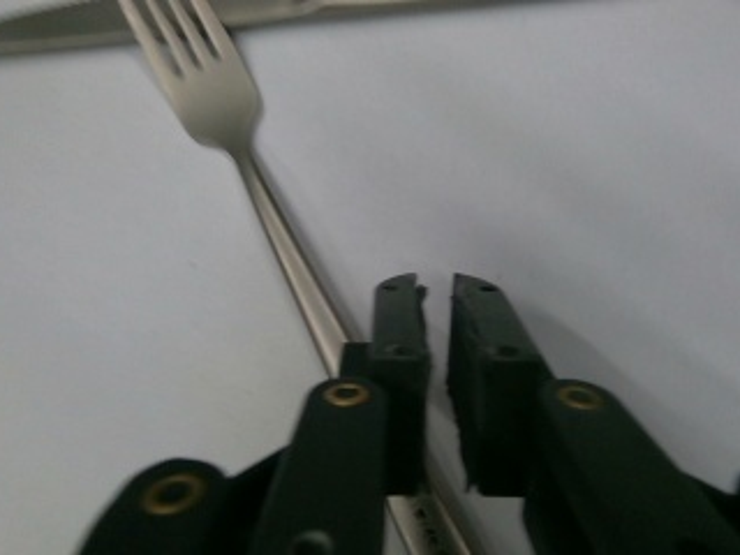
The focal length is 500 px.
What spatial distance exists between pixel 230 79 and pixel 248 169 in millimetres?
29

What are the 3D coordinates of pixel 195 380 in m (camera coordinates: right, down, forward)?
(-0.043, 0.025, 0.125)

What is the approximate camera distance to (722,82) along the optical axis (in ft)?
0.42

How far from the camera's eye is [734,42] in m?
0.13

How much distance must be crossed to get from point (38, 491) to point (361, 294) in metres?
0.09

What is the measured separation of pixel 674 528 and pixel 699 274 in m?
0.09

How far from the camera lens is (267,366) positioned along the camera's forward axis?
123mm

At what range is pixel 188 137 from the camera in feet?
0.47

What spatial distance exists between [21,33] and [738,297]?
0.21m

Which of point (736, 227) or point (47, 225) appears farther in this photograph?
point (47, 225)

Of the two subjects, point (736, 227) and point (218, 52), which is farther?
point (218, 52)

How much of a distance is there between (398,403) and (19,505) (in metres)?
0.11

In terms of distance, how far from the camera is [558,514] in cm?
6.1

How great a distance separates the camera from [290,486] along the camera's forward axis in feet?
0.18

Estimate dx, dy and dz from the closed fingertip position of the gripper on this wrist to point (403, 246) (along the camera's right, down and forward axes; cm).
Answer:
(-0.3, -1.4, 1.5)

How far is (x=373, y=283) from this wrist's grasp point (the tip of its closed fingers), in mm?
15

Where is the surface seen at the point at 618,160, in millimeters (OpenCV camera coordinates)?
(63, -30, 125)

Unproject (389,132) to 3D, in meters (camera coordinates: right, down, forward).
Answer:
(0.005, -0.039, 0.134)

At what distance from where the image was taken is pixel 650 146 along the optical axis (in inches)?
4.92

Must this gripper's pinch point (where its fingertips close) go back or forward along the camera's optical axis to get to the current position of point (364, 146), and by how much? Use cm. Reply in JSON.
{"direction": "forward", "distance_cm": 2.3}

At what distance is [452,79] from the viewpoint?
13.6 centimetres

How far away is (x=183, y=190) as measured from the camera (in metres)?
0.14

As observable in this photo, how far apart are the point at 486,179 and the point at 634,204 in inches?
1.45

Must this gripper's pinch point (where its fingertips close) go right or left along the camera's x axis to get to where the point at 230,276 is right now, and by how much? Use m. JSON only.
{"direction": "left", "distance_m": 0.048}
